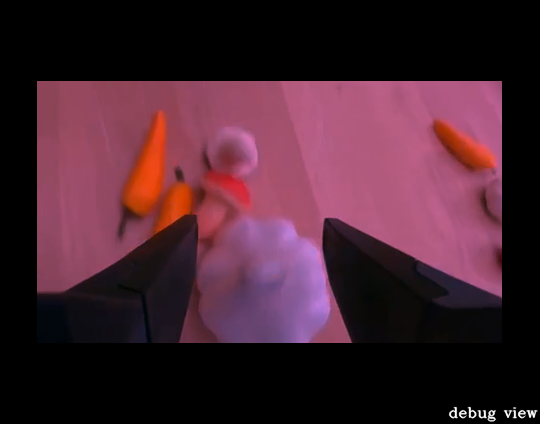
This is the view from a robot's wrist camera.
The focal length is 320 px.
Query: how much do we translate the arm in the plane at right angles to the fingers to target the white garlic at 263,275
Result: Left: 0.0 in, down: 0.7 in
